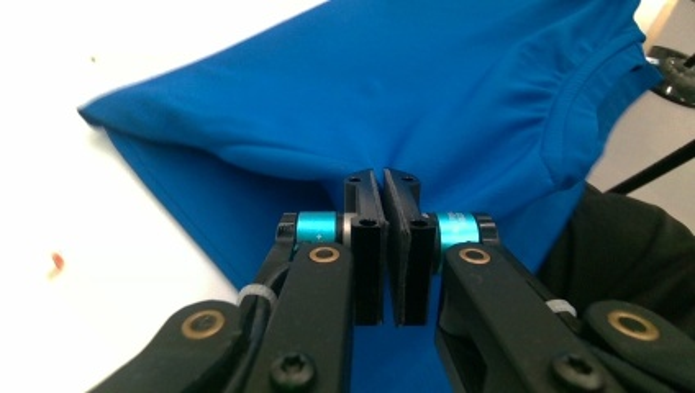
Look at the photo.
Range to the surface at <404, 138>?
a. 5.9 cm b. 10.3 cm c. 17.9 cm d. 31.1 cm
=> c
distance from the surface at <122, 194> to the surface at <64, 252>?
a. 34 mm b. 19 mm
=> a
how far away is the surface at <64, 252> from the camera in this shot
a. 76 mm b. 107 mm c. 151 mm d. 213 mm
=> c
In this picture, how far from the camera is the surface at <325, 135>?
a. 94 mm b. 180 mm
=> b
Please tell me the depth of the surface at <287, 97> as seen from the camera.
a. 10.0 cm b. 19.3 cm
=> b
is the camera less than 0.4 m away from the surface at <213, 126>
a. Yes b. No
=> a
